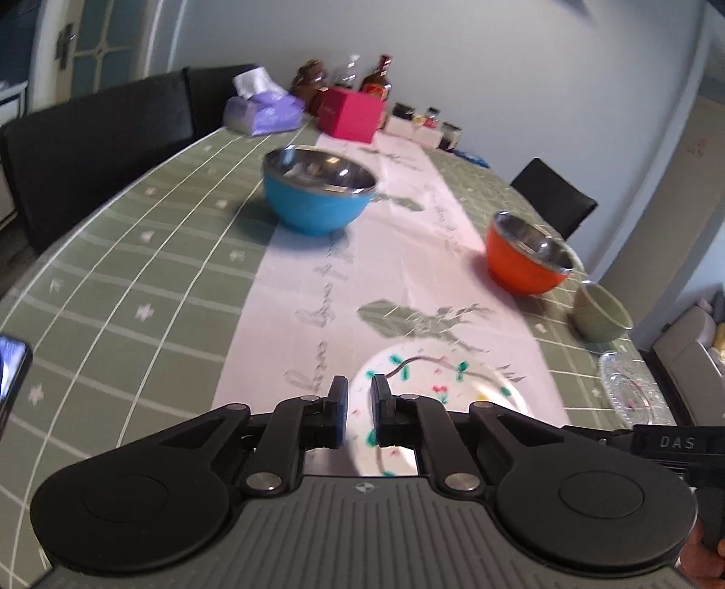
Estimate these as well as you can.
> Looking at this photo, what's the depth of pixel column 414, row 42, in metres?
0.880m.
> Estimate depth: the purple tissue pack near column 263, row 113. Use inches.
22.9in.
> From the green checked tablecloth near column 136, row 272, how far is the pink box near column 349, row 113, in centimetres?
65.1cm.
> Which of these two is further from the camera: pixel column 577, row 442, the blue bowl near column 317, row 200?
The blue bowl near column 317, row 200.
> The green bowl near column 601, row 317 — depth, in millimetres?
351mm.
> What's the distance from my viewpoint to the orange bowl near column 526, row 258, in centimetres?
35.7cm.
